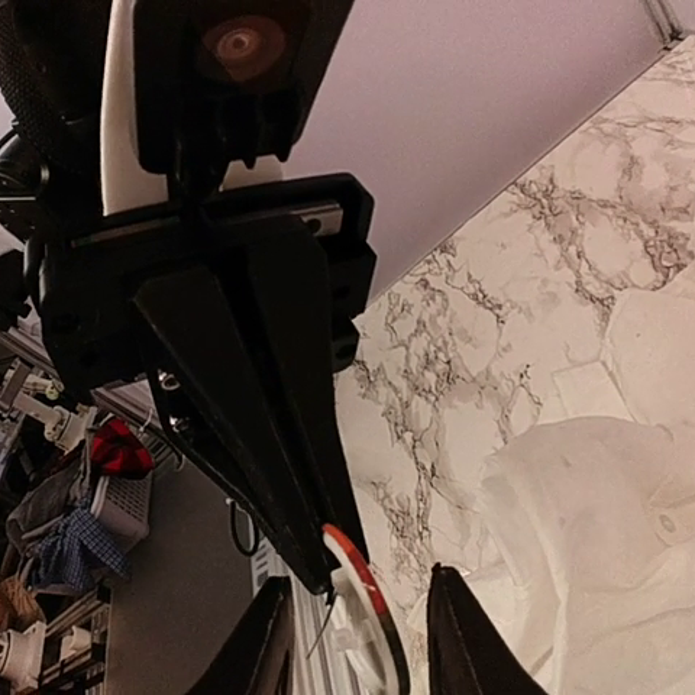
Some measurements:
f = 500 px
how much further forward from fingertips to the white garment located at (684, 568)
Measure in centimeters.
3.9 cm
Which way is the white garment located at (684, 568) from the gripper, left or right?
Right
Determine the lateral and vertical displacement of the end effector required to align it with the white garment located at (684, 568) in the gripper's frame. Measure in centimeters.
Right: 13.6 cm, down: 6.4 cm
